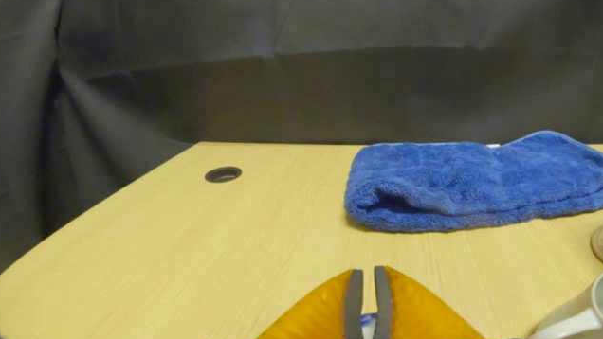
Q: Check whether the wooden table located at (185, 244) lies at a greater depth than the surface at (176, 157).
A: No
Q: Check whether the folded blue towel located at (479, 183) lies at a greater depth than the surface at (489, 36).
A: No
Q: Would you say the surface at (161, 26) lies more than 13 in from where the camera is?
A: Yes
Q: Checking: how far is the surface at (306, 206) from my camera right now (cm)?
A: Roughly 35.8 cm
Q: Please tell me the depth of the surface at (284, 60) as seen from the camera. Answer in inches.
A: Roughly 19.5 in
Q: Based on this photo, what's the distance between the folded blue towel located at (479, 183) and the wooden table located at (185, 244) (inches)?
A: Roughly 12.9 in
